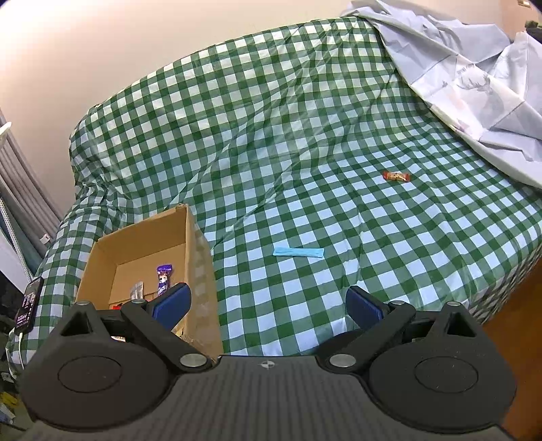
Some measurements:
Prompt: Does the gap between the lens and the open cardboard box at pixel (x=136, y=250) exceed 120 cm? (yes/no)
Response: No.

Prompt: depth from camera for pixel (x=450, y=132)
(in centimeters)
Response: 66.5 cm.

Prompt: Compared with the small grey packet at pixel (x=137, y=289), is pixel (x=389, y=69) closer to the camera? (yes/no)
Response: No.

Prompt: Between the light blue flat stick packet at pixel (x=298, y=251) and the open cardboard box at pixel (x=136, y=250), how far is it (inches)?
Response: 16.0 in.

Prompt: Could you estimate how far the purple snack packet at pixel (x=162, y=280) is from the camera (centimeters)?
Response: 49.0 cm.

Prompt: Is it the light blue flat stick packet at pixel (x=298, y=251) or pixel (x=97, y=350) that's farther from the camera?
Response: The light blue flat stick packet at pixel (x=298, y=251).

